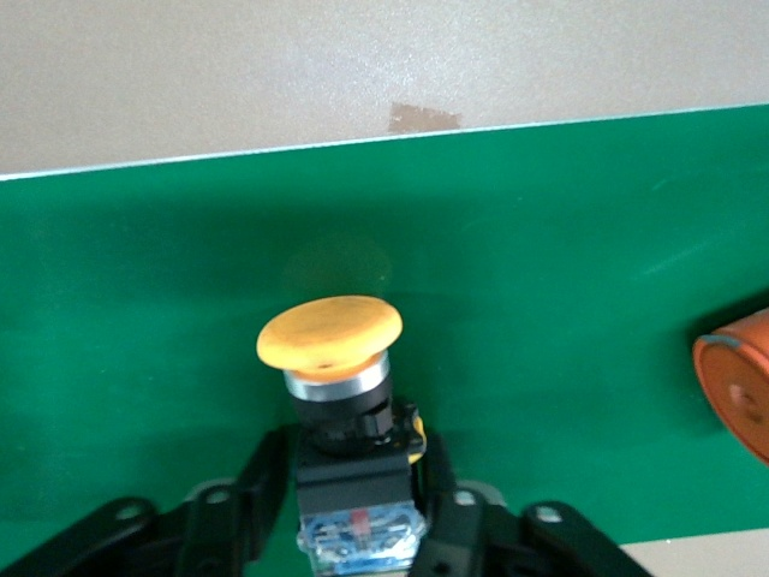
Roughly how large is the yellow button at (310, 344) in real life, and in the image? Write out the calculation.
Actual span: about 3.9 cm
Endpoints: (259, 357), (401, 321)
Span in pixels = sqrt((401 - 259)^2 + (357 - 321)^2) = 146 px
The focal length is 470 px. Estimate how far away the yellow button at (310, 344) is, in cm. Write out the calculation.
Distance = focal length * actual span / span in pixels = 470 * 3.9 / 146 = 12.6 cm
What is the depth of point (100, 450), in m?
0.145
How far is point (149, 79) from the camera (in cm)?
18.3
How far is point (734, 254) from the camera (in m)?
0.140
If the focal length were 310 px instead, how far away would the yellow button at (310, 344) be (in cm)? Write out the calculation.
Distance = focal length * actual span / span in pixels = 310 * 3.9 / 146 = 8.3 cm
